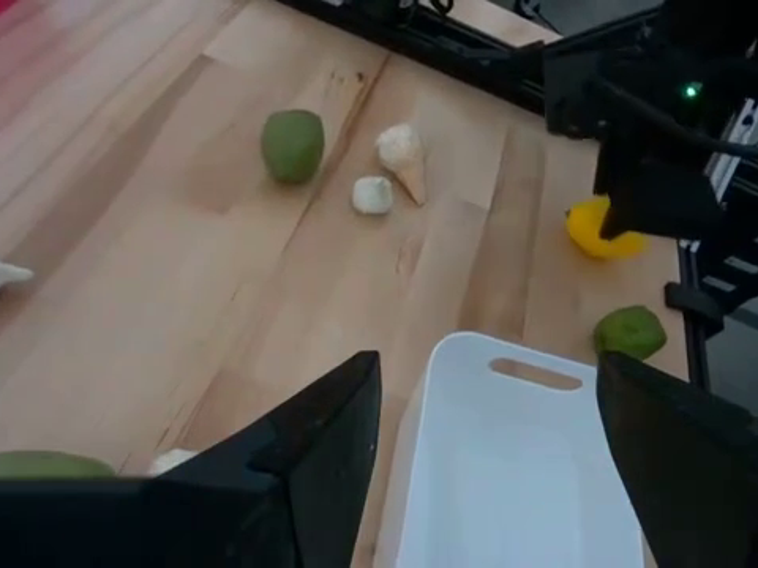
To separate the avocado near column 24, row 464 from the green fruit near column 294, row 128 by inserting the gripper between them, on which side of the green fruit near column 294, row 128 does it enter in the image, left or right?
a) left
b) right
a) left
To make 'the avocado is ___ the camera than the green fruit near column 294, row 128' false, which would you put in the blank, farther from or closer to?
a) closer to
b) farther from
b) farther from
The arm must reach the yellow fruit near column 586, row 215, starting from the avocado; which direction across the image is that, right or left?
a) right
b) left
a) right
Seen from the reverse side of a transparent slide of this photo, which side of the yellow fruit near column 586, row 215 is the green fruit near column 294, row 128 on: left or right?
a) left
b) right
b) right
